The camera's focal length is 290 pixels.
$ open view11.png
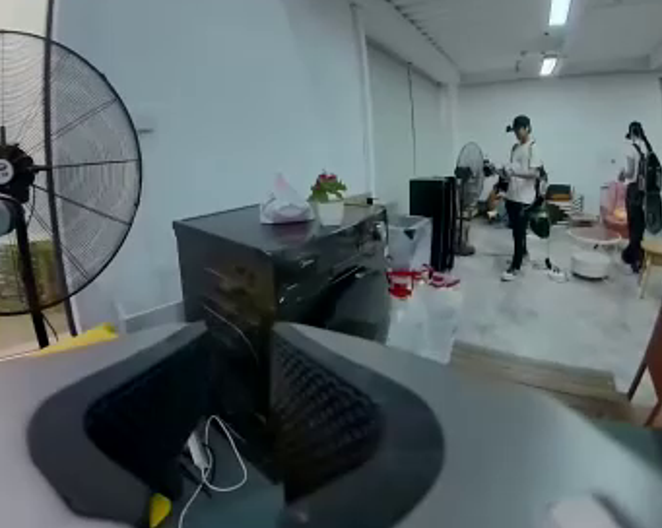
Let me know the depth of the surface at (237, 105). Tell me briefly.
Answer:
The depth of the surface at (237, 105) is 1.29 m.
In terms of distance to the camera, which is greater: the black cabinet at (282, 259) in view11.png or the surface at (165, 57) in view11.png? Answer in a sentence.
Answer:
Seen from the camera, of the black cabinet at (282, 259) in view11.png and the surface at (165, 57) in view11.png the further one is the surface at (165, 57) in view11.png.
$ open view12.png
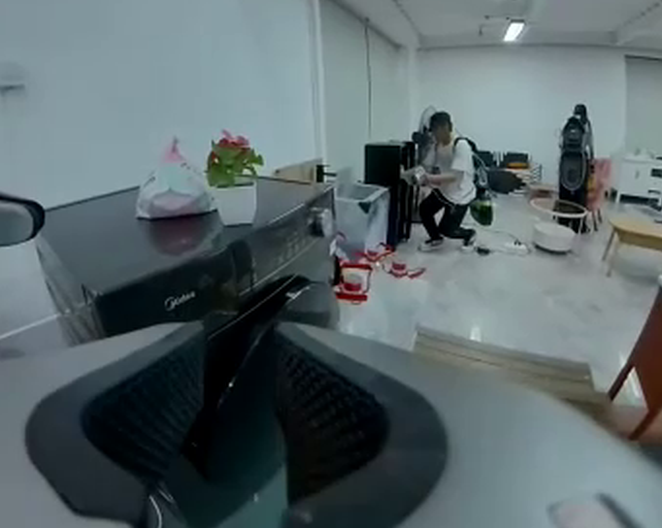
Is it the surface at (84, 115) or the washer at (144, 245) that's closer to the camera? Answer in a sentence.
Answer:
In the comparison between the surface at (84, 115) and the washer at (144, 245), the closer to the camera is the washer at (144, 245).
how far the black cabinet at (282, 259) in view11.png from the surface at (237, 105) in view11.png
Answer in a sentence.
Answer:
Measured in 3D, the distance from the black cabinet at (282, 259) in view11.png to the surface at (237, 105) in view11.png is 1.07 m.
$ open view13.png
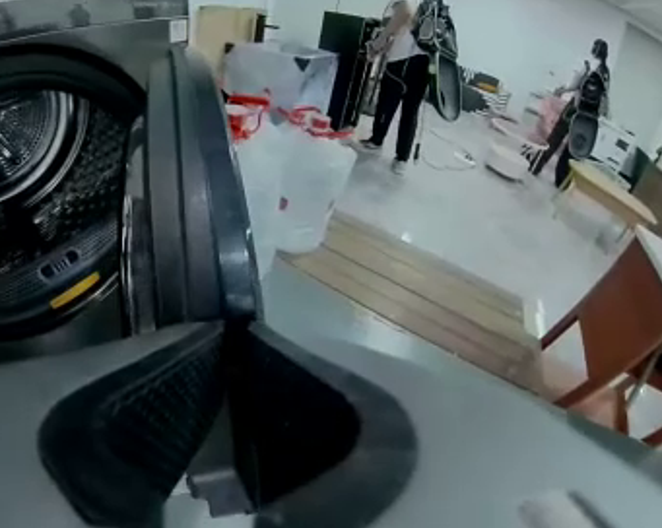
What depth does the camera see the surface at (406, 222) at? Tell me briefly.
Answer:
The depth at the surface at (406, 222) is 1.75 m.
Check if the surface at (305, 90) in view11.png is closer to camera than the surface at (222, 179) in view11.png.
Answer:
no
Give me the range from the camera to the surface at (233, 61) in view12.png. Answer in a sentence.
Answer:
The camera sees the surface at (233, 61) in view12.png at a depth of 1.18 m.
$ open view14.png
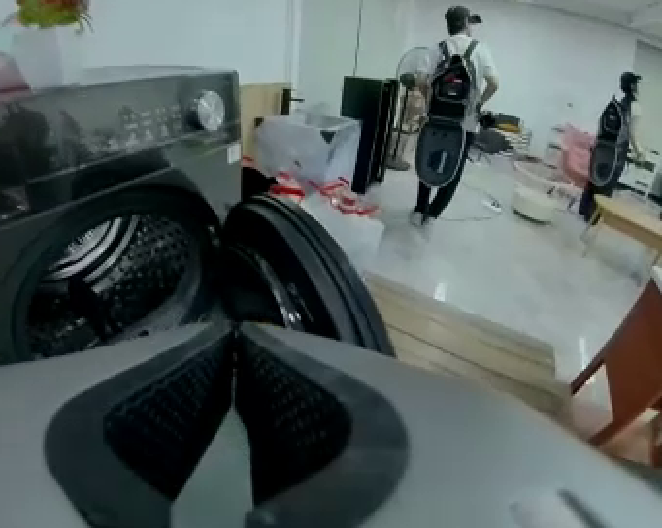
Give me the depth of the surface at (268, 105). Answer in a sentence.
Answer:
From where the picture was taken, the surface at (268, 105) is about 1.60 m away.
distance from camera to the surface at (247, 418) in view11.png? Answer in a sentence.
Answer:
The surface at (247, 418) in view11.png sits 0.90 m from the camera.
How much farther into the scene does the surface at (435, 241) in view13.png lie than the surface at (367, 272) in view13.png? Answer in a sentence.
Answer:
Seen from the camera, the surface at (435, 241) in view13.png lies further off than the surface at (367, 272) in view13.png by about 0.45 m.
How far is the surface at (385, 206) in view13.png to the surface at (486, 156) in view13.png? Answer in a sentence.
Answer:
The Euclidean distance from the surface at (385, 206) in view13.png to the surface at (486, 156) in view13.png measures 1.93 m.
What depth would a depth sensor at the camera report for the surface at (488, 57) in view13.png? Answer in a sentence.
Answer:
From where the picture was taken, the surface at (488, 57) in view13.png is about 3.75 m away.
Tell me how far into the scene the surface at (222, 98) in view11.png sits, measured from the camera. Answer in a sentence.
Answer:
From the lens, the surface at (222, 98) in view11.png is about 1.20 m away.
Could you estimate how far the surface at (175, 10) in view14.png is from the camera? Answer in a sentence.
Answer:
The depth of the surface at (175, 10) in view14.png is 0.80 m.
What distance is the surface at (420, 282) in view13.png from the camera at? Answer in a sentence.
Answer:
The camera sees the surface at (420, 282) in view13.png at a depth of 1.28 m.
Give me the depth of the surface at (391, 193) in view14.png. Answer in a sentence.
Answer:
The distance from the camera to the surface at (391, 193) in view14.png comes out to 2.76 m.
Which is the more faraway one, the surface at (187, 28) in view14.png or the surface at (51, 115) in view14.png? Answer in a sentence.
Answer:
Of the two, the surface at (187, 28) in view14.png and the surface at (51, 115) in view14.png, the farther is the surface at (187, 28) in view14.png.
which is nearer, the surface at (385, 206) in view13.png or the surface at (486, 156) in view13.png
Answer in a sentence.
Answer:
Of the surface at (486, 156) in view13.png and the surface at (385, 206) in view13.png, the one nearer the lens is the surface at (385, 206) in view13.png.
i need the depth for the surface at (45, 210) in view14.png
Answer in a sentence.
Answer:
Judging by eye, the surface at (45, 210) in view14.png is 0.23 m from the camera.
